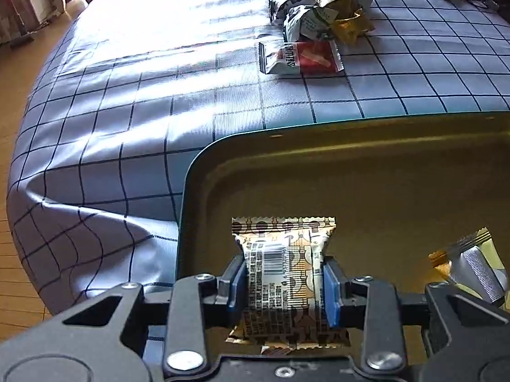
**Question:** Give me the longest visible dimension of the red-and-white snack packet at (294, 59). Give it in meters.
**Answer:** about 0.079 m

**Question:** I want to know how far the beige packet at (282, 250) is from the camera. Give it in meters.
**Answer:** about 0.145 m

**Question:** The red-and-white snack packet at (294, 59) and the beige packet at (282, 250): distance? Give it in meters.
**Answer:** about 0.220 m

